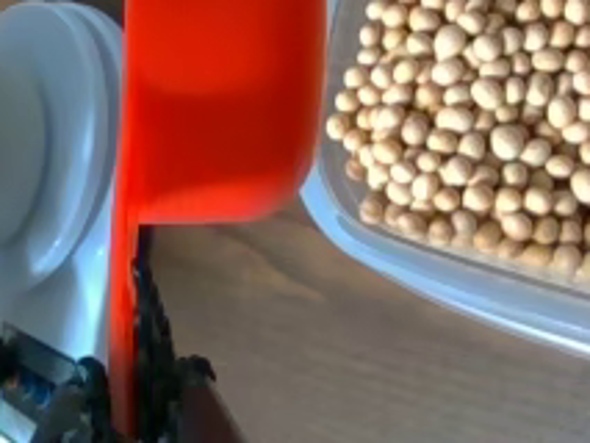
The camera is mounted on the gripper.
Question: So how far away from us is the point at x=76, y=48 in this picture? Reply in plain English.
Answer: That's 388 mm.

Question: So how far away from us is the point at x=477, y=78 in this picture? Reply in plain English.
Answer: That's 235 mm.

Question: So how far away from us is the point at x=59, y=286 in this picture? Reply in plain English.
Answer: That's 400 mm.

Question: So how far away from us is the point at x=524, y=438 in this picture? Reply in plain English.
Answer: That's 284 mm.

